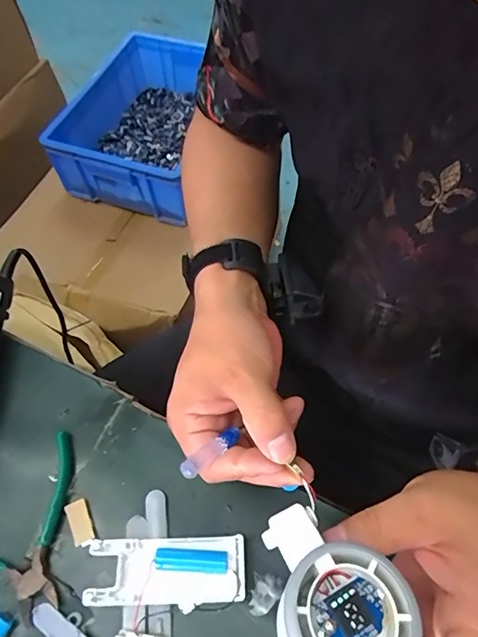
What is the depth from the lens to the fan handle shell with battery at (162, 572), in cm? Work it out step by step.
Opposite edges: (82, 592), (245, 586)
Physical size across the view ≈ 11.1 cm
Size in the image = sqrt((245 - 82)^2 + (592 - 586)^2) = 163 px
Focal length ≈ 450 px
Distance = focal length * physical size / size in the image = 450 * 11.1 / 163 = 30.6 cm
